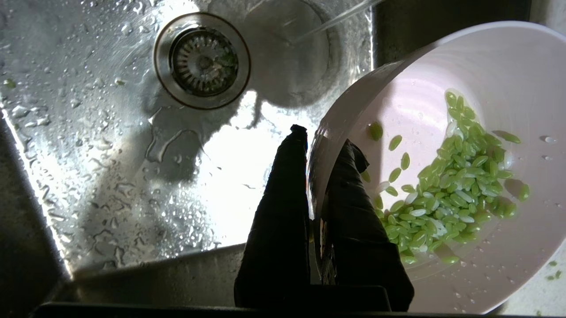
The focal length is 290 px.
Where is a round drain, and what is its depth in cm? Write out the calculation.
Pixel: (201, 55)
Edge pixels: (154, 61), (249, 61)
Apparent size = 249 - 154 = 95 px
True size: about 11.7 cm
Distance = focal length * true size / apparent size = 290 * 11.7 / 95 = 35.7 cm
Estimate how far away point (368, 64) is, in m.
0.404
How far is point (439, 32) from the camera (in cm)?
28.2
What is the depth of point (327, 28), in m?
0.387
